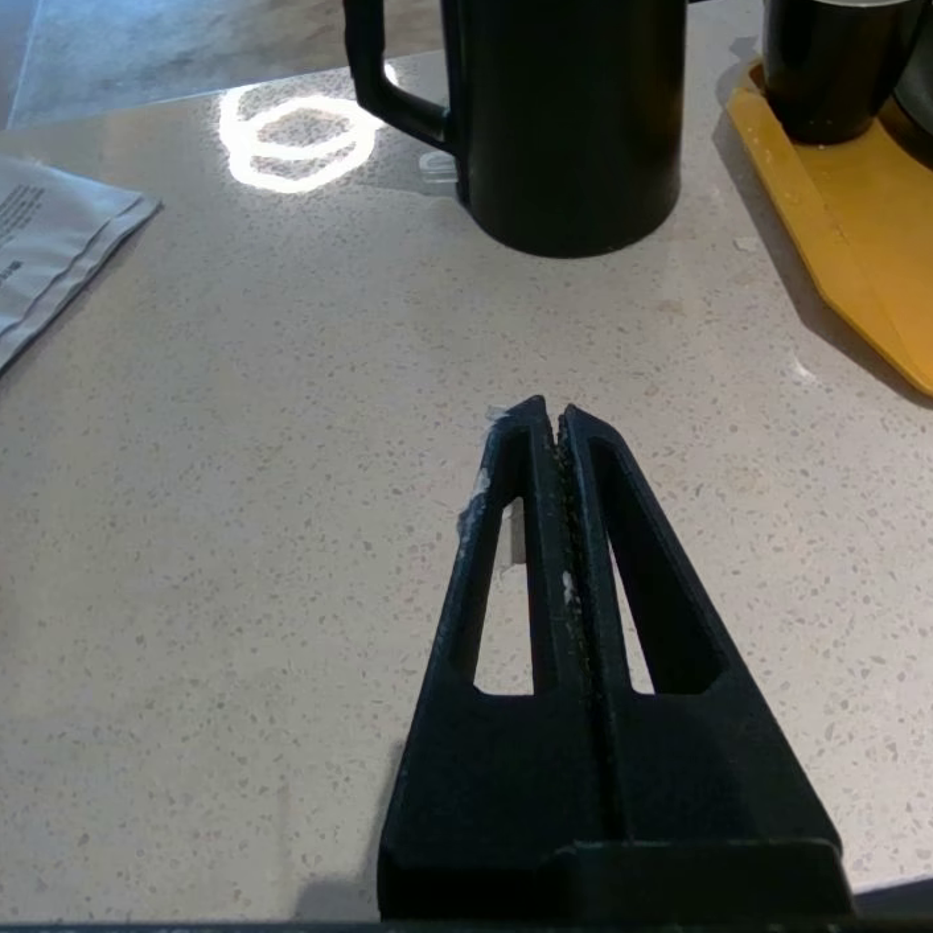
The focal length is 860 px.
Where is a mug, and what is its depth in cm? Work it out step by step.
Location: (839, 23)
Edge pixels: (764, 62), (905, 62)
Span in the image = 905 − 764 = 141 px
True span ≈ 7.9 cm
Distance = focal length × true span ÷ span in the image = 860 × 7.9 ÷ 141 = 48.2 cm
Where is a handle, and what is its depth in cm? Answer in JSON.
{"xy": [394, 105], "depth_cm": 50.7}
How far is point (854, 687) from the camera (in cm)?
35.8
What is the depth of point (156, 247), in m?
0.57
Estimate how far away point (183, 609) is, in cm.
42.1
